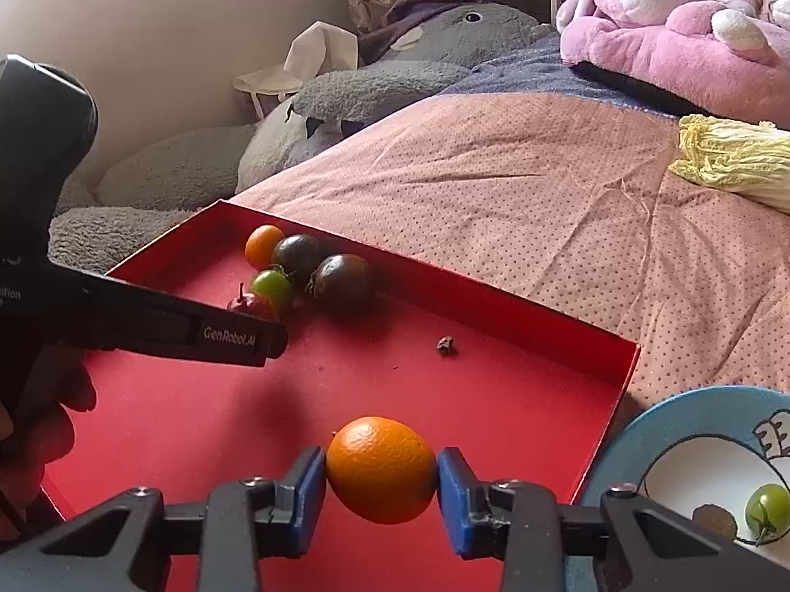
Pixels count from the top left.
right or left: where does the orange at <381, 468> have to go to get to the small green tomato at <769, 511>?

right

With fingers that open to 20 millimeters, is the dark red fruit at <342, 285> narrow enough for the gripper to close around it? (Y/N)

N

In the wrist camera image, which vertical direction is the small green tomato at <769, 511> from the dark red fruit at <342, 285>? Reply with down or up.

down

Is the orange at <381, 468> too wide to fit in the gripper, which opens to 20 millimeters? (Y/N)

Y

